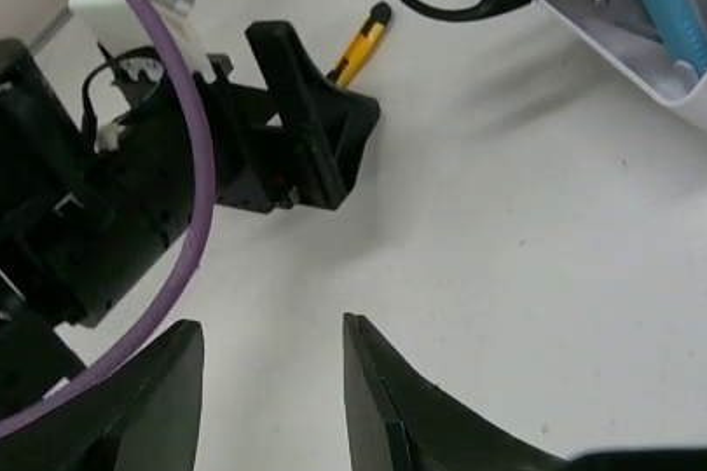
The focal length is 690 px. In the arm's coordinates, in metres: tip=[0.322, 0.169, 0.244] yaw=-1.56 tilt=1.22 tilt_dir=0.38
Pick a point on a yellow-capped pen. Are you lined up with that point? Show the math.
Yellow-capped pen: at (360, 46)
Going straight down, the gripper lands at: (641, 347)
Offset right in the image ≈ -0.136 m
Offset up in the image ≈ 0.185 m
Image right, in the arm's axes = (cos(yaw), sin(yaw)) = (cos(-1.56), sin(-1.56)) = (0.011, -1.000)
Image up, in the arm's axes = (-sin(yaw), cos(yaw)) = (1.000, 0.011)
Move = offset right × image right + offset up × image up = -0.136 × (0.011, -1.000) + 0.185 × (1.000, 0.011) = (0.184, 0.138) m
Goal = tip + move = (0.322, 0.169) + (0.184, 0.138) = (0.506, 0.307) m
Distance to move = √(0.184² + 0.138²) = 0.230 m
Lined up (within 0.02 m)? 0.230 ≥ 0.02, so no
